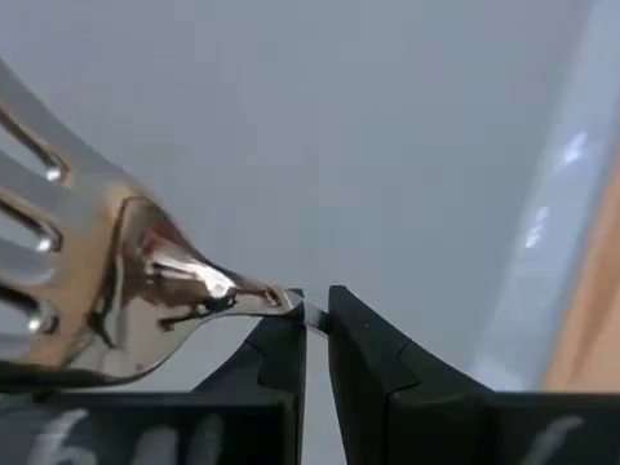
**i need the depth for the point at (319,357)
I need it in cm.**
I'd estimate 18.3 cm.

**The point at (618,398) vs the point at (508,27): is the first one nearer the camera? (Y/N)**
Y

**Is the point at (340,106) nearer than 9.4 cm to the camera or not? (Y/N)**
N

